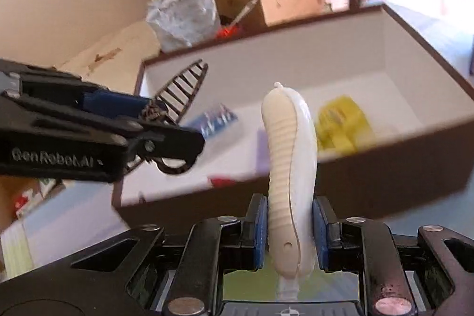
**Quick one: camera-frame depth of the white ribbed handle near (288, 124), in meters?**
Approx. 0.161 m.

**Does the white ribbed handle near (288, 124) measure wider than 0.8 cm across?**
Yes.

